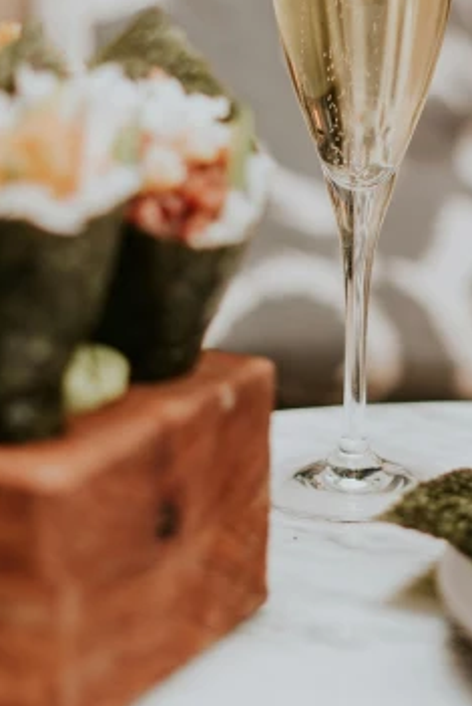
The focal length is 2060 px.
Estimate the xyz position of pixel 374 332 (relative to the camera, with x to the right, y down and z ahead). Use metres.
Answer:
(0.11, -0.02, 1.69)

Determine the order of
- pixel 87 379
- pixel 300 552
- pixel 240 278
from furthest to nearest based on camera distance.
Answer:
1. pixel 240 278
2. pixel 300 552
3. pixel 87 379

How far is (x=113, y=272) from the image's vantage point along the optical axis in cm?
71

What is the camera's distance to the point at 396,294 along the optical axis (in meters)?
1.71

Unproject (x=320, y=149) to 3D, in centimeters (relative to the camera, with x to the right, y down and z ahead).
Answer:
(4, -10, 97)

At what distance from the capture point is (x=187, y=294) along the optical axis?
2.32 feet

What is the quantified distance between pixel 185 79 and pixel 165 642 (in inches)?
8.1

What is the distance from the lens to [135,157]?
66 centimetres

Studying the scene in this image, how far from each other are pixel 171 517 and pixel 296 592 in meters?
0.13

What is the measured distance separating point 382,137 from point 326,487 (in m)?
0.16

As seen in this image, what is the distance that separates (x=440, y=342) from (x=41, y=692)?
1.09 metres

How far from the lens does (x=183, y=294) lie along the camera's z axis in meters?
0.71

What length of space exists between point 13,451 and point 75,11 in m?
1.16

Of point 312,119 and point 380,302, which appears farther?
point 380,302

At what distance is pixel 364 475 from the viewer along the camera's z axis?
935mm

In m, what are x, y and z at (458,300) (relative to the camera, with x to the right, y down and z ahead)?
(0.19, -0.04, 1.74)

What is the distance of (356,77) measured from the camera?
919mm

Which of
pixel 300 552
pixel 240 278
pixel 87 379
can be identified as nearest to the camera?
pixel 87 379

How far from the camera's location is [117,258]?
2.31 feet

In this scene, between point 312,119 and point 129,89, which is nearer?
point 129,89

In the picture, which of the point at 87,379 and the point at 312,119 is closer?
the point at 87,379

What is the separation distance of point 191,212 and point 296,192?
1014 millimetres

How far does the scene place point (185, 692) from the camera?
2.36ft
